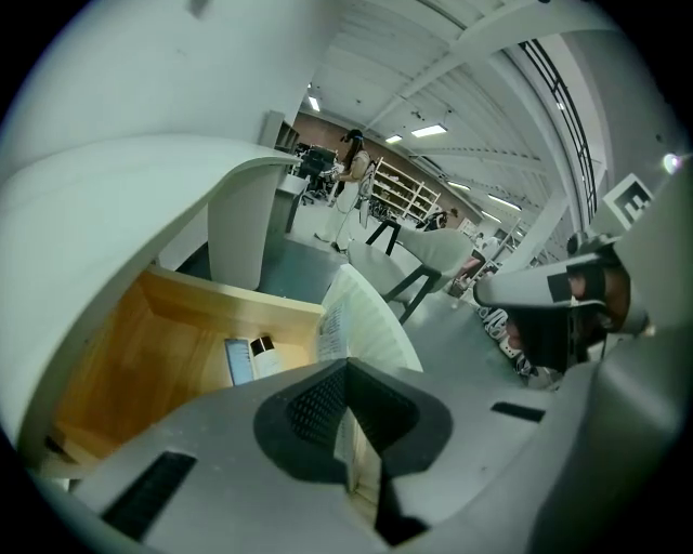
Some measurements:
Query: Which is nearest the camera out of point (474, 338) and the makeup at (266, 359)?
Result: The makeup at (266, 359).
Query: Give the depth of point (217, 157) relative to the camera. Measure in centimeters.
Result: Approximately 15 cm.
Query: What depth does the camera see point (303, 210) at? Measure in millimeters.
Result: Approximately 2989 mm.
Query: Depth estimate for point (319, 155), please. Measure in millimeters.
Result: Approximately 3007 mm.
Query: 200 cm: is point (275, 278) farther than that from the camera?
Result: No.
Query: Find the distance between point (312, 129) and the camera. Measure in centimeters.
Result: Approximately 417 cm.
